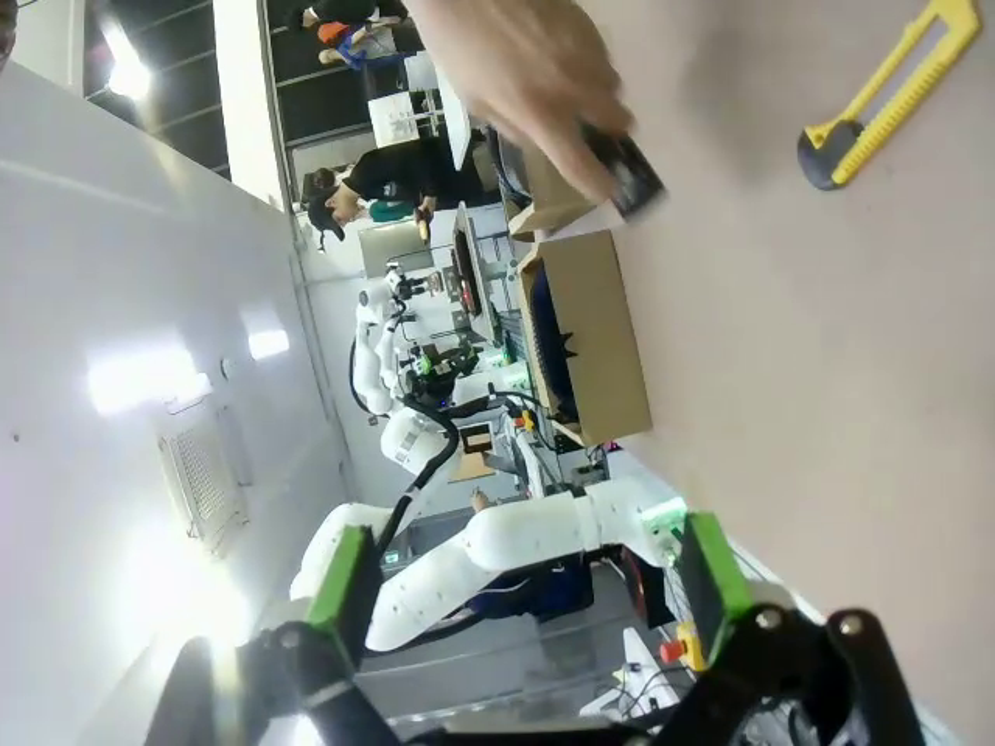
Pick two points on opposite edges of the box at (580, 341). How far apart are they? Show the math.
True size ≈ 23.3 cm
Endpoints: (558, 241), (602, 441)
Size in the image = sqrt((602 - 558)^2 + (441 - 241)^2) = 205 px
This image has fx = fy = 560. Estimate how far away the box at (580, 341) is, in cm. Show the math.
Depth = focal length * true size / size in the image = 560 * 23.3 / 205 = 63.6 cm
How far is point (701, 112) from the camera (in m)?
0.356
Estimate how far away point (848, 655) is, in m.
0.079
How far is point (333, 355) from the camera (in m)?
6.201
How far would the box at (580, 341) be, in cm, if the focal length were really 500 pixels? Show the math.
Depth = focal length * true size / size in the image = 500 * 23.3 / 205 = 56.8 cm
